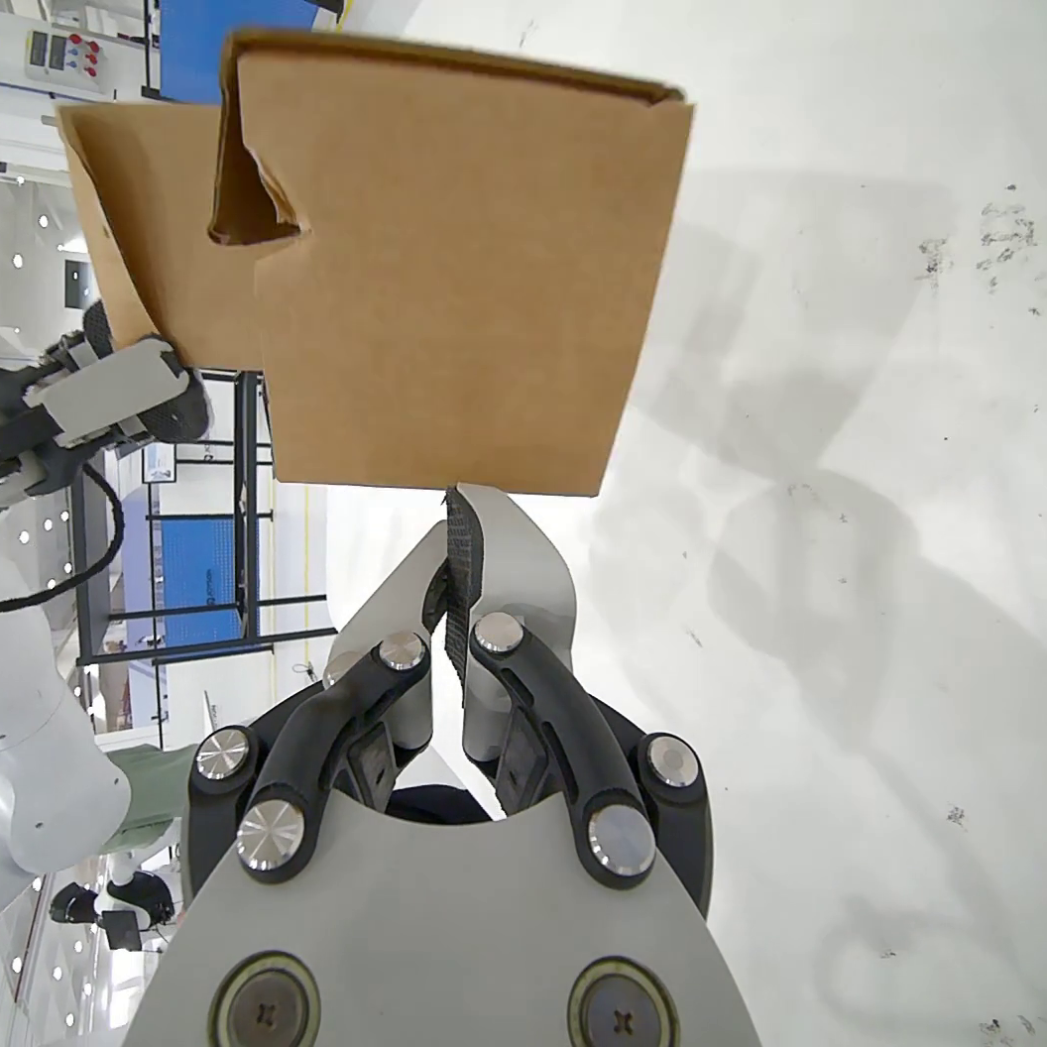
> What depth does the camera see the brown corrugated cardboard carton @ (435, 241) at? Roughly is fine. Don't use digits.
four inches
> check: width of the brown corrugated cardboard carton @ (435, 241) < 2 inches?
no
